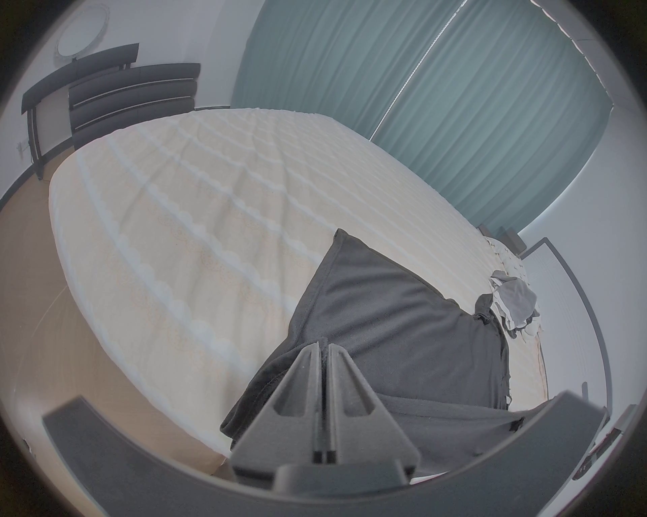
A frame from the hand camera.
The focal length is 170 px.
What is the distance between the camera and the spot at (305, 100)?

125.5cm

What's the distance to the spot at (316, 110) from the camera position?

129.8cm

How far is the spot at (203, 293) from me, looking through this camera?

14.8cm

how far is it the spot at (240, 223) to the spot at (429, 176)

165.1cm

